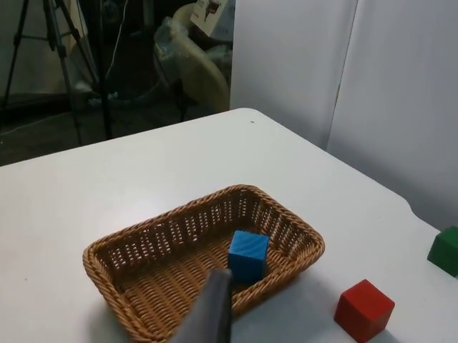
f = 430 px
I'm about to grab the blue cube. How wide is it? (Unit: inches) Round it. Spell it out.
Two inches.

